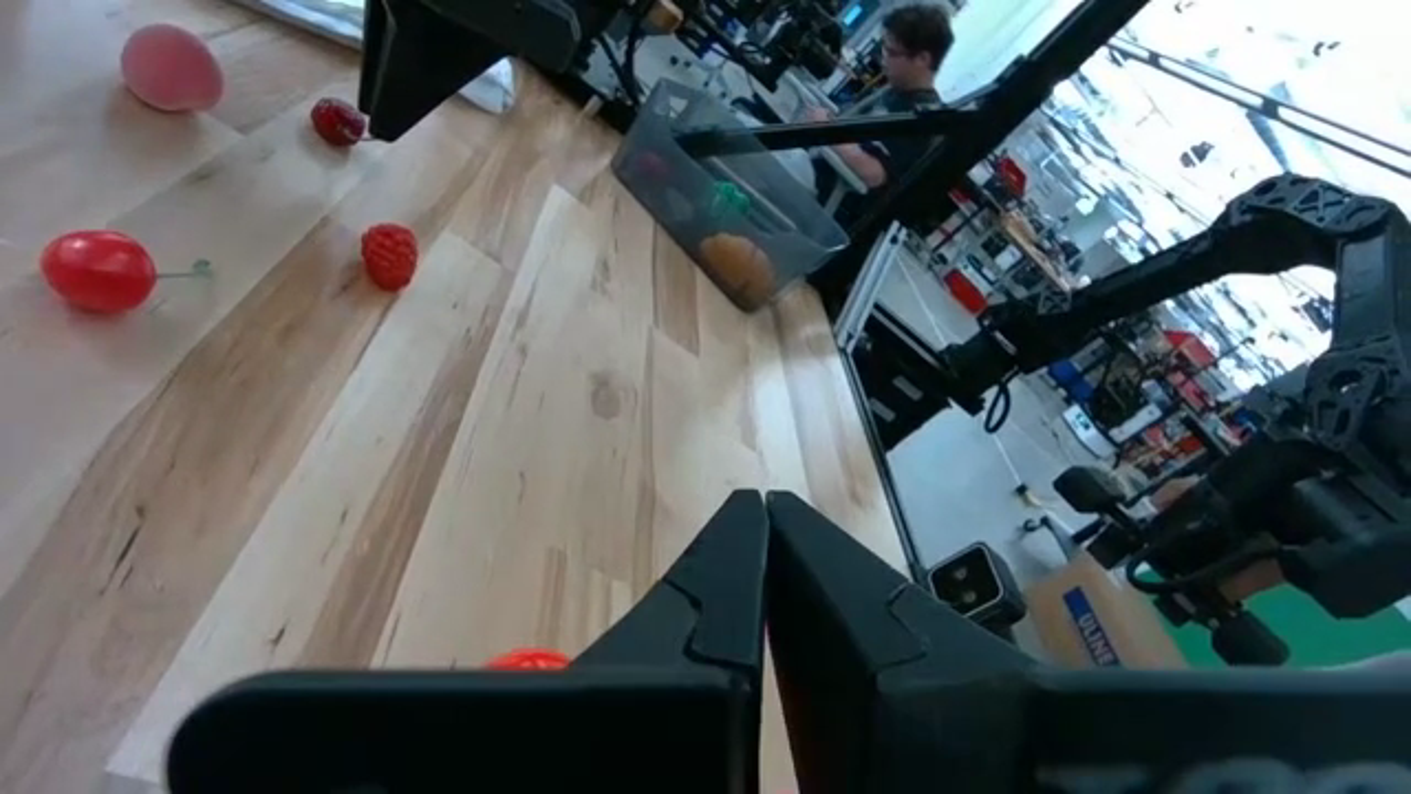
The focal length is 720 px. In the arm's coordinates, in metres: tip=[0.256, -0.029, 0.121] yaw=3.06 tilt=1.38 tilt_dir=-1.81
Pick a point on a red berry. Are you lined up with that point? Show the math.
Red berry: pixel (389, 241)
Going straight down, the gripper lands: below the picture
Offset right in the picture ≈ -0.090 m
Offset up in the picture ≈ 0.210 m
Picture right, in the arm's axes = (cos(yaw), sin(yaw)) = (cos(3.06), sin(3.06)) = (-0.997, 0.082)
Picture up, in the arm's axes = (-sin(yaw), cos(yaw)) = (-0.082, -0.997)
Move = offset right · picture right + offset up · picture up = -0.090 · (-0.997, 0.082) + 0.210 · (-0.082, -0.997) = (0.073, -0.217) m
Goal = tip + move = (0.256, -0.029) + (0.073, -0.217) = (0.329, -0.246) m
Length of the move = √(0.073² + (-0.217)²) = 0.229 m
Lined up (within 0.02 m)? 0.229 ≥ 0.02, so no
